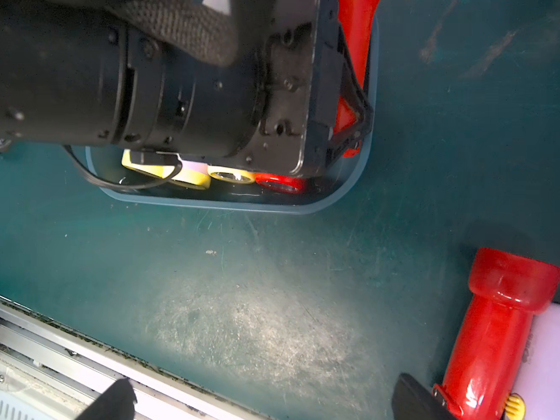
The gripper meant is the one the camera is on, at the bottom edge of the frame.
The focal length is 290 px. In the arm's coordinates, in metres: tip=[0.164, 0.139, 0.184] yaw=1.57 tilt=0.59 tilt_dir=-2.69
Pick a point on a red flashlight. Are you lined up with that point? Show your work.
Red flashlight: at (513, 284)
Going straight down, the gripper lands at: (308, 308)
Offset right in the image ≈ 0.140 m
Offset up in the image ≈ 0.029 m
Image right, in the arm's axes = (cos(yaw), sin(yaw)) = (cos(1.57), sin(1.57)) = (0.001, 1.000)
Image up, in the arm's axes = (-sin(yaw), cos(yaw)) = (-1.000, 0.001)
Move = offset right · image right + offset up · image up = 0.140 · (0.001, 1.000) + 0.029 · (-1.000, 0.001) = (-0.029, 0.140) m
Goal = tip + move = (0.164, 0.139) + (-0.029, 0.140) = (0.135, 0.279) m
Distance to move = √((-0.029)² + 0.140²) = 0.143 m
Lined up (within 0.02 m)? 0.143 ≥ 0.02, so no
